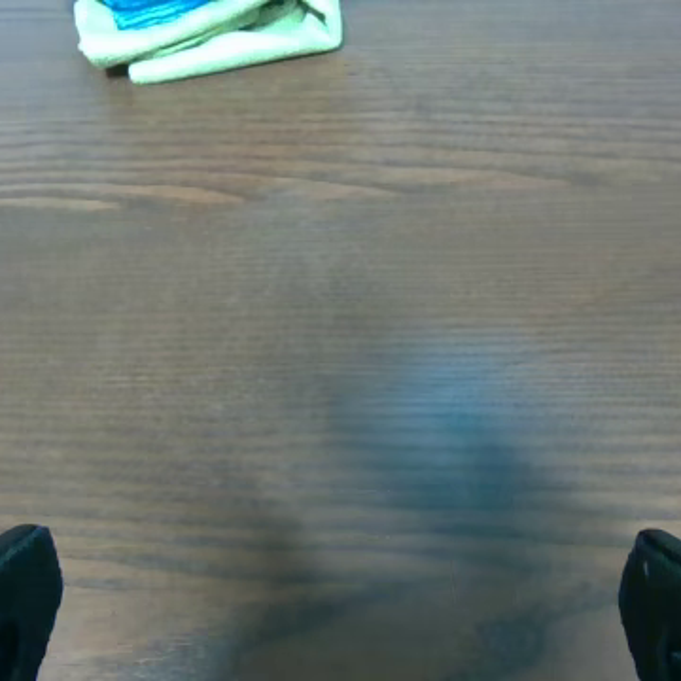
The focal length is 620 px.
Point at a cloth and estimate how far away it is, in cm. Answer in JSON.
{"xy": [180, 38], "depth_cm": 35.0}
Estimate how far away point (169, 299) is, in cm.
26.8
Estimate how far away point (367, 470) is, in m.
0.220
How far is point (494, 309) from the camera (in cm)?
26.0
